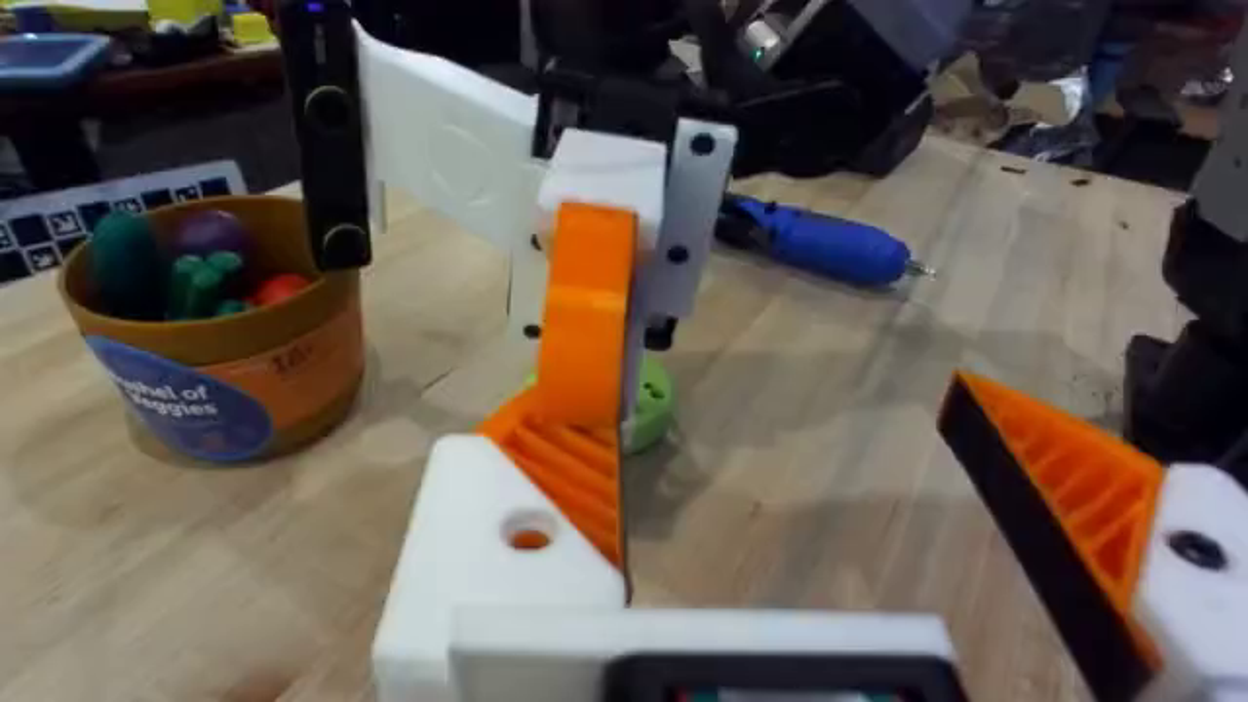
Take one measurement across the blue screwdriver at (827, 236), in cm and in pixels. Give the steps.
Actual span ~ 4.6 cm
Edge pixels: (818, 273), (833, 216)
Span in the image = sqrt((833 - 818)**2 + (273 - 216)**2) = 59 px
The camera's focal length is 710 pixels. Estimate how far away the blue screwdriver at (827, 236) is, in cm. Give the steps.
Distance = focal length * actual span / span in the image = 710 * 4.6 / 59 = 55.4 cm
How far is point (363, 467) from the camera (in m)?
0.389
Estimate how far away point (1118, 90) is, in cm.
126.8
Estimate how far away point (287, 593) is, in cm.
32.4
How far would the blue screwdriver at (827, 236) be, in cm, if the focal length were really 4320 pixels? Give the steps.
Distance = focal length * actual span / span in the image = 4320 * 4.6 / 59 = 336.8 cm
